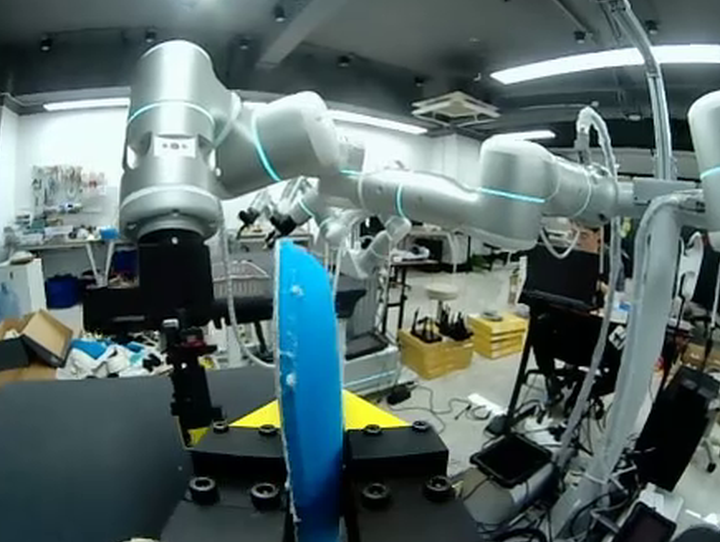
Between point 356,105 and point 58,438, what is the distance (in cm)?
511.5

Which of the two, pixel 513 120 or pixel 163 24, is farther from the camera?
pixel 513 120

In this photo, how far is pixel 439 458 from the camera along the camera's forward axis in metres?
0.08

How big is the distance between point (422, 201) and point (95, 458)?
2.281ft

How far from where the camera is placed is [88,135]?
3360 millimetres

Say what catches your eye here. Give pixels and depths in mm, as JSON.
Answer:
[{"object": "insole", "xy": [308, 458], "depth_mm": 73}]

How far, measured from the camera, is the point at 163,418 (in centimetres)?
50.4

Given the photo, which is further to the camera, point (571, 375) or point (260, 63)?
point (260, 63)

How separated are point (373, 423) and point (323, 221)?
150.2 cm

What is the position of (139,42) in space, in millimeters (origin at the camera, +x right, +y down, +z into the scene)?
(-2668, -2897, 3039)

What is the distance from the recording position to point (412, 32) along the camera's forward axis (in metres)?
3.60

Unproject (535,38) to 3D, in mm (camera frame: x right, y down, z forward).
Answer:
(2242, -2790, 3202)

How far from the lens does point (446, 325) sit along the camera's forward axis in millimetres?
2470

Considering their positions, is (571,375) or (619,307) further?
(571,375)

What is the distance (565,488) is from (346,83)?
16.781 feet

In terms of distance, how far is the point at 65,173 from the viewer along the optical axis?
3.26 metres

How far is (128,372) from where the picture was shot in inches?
37.98

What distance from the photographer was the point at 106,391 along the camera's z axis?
1.775 ft
